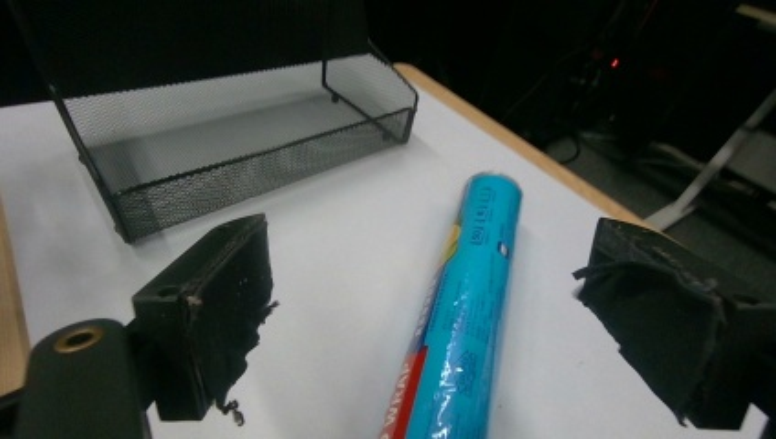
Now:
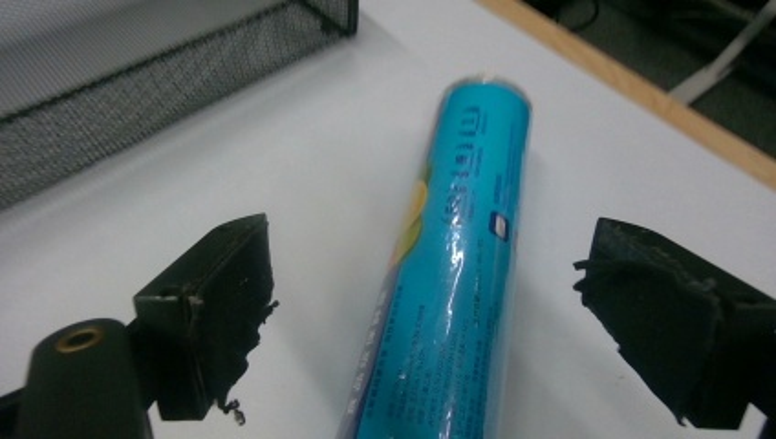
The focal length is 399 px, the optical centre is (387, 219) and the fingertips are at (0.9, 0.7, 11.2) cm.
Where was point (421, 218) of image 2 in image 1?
[457, 242]
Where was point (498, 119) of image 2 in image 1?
[502, 195]
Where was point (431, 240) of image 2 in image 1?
[463, 252]
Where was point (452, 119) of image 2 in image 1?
[474, 192]
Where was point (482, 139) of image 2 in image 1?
[492, 204]
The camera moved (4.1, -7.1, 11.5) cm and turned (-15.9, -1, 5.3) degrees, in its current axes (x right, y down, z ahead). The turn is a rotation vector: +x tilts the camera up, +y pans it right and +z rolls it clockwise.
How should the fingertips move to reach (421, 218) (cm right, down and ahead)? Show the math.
In image 1: (457, 242)
Lens distortion: small
With the camera's turn undone = (457, 242) rotated by (15.9, 1, -5.3) degrees = (463, 123)
Disparity in y = 123 - 218 = -95 px
Pixels from centre = 123 - 219 = -96 px
Depth = (focal length * move down - pixels from centre * move ahead) / disparity = (399 * (-7.1) - (-96) * 11.5) / (-95) = (-2832.9 - (-1104)) / (-95) = -1728.9 / (-95) = 18.2 cm
Right of the camera = (x - centre x) * depth / focal length = (421 - 387) * 18.2 / 399 = 1.6 cm
Down from the camera = (y - centre y) * depth / focal length = (218 - 219) * 18.2 / 399 = 0.0 cm
From the fingertips = (right, down, depth) - fingertips = (1.6, 0.0, 18.2) - (0.9, 0.7, 11.2) = (0.7, -0.7, 7.0) cm
Would closing now pinch that exact spot? no
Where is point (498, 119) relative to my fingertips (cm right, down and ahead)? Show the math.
In image 1: (502, 195)
Lens distortion: small
With the camera's turn undone = (502, 195) rotated by (15.9, 1, -5.3) degrees = (509, 67)
Disparity in y = 67 - 119 = -52 px
Pixels from centre = 67 - 219 = -152 px
Depth = (focal length * move down - pixels from centre * move ahead) / disparity = (399 * (-7.1) - (-152) * 11.5) / (-52) = (-2832.9 - (-1748)) / (-52) = -1084.9 / (-52) = 20.9 cm
Right of the camera = (x - centre x) * depth / focal length = (498 - 387) * 20.9 / 399 = 5.8 cm
Down from the camera = (y - centre y) * depth / focal length = (119 - 219) * 20.9 / 399 = -5.2 cm
From the fingertips = (right, down, depth) - fingertips = (5.8, -5.2, 20.9) - (0.9, 0.7, 11.2) = (4.9, -5.9, 9.7) cm
Would closing now pinch that exact spot? no
